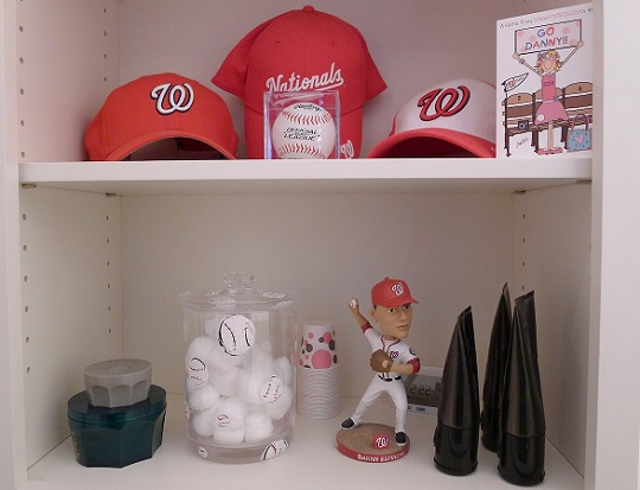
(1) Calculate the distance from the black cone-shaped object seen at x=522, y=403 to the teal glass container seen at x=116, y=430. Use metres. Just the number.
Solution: 0.424
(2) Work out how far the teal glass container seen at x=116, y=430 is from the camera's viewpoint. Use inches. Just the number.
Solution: 39.1
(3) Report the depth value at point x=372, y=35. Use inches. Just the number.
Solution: 47.3
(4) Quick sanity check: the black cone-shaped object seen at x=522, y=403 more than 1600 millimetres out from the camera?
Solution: no
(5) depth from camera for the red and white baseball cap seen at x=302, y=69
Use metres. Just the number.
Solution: 1.121
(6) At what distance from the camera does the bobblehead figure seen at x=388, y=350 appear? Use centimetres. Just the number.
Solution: 106.8
